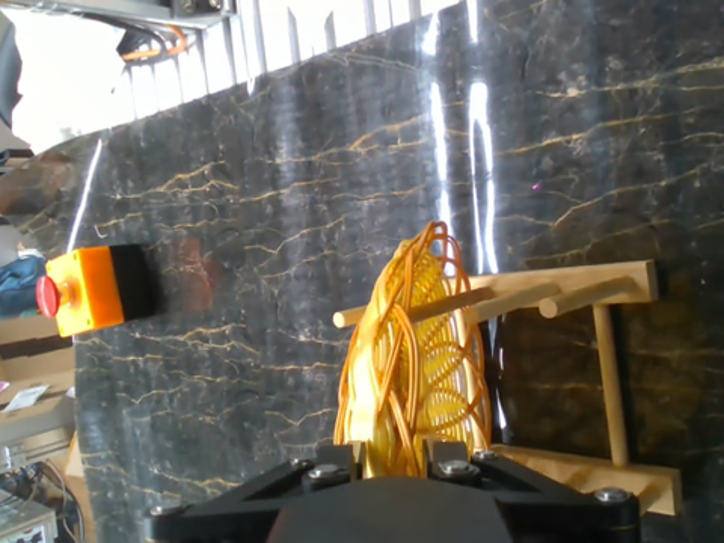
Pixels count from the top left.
[INFO] real distance the spot at x=261, y=261 to the spot at x=466, y=32: 26 centimeters
[INFO] farther item, the spot at x=549, y=168 vs the spot at x=261, y=261: the spot at x=261, y=261
[INFO] the spot at x=285, y=374 depth estimate: 58 centimeters
[INFO] the spot at x=592, y=370 observed depth: 39 centimeters
[INFO] the spot at x=656, y=227 distance from lens: 36 centimeters
[INFO] estimated 3D distance, the spot at x=549, y=168 to the spot at x=285, y=374: 30 centimeters
